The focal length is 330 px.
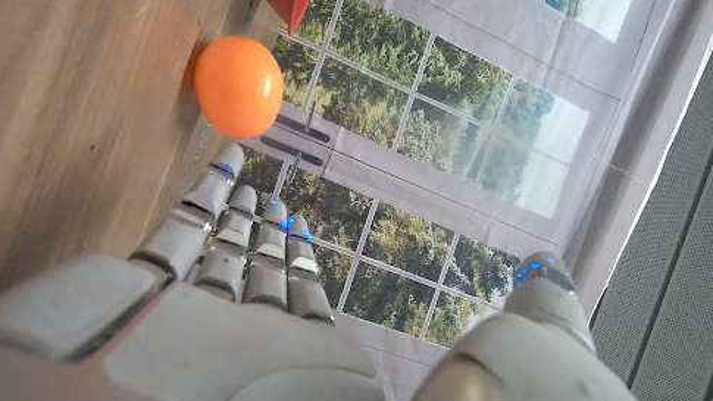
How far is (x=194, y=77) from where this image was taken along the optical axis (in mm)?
263

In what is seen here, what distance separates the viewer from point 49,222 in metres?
0.144

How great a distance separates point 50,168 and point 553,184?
89.1 cm

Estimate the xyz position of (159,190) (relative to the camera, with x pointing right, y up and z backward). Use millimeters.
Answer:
(-179, 8, -281)

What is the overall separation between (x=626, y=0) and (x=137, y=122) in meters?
1.034

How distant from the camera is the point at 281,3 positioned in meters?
0.319

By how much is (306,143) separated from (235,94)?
0.413 m

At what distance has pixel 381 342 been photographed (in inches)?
28.39

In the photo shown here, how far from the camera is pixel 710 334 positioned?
118.5 centimetres

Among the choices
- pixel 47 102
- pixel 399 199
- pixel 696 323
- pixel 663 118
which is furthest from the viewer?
pixel 696 323

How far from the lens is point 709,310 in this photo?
121.2 centimetres

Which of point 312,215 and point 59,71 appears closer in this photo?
point 59,71

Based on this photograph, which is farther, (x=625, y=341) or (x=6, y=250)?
(x=625, y=341)

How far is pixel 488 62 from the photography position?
76.5 centimetres

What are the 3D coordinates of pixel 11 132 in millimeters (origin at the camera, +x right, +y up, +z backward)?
(-126, 23, -108)

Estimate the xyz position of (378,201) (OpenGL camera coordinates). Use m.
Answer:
(0.043, -0.005, -0.711)

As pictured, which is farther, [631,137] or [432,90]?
[631,137]

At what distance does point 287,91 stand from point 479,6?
0.440 metres

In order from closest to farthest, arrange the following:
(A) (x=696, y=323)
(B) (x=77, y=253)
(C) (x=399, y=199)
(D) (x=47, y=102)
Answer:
1. (D) (x=47, y=102)
2. (B) (x=77, y=253)
3. (C) (x=399, y=199)
4. (A) (x=696, y=323)

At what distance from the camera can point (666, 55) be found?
86.4 cm

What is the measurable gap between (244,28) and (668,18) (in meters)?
0.974

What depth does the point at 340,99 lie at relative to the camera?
686mm

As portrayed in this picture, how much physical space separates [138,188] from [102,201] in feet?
0.166
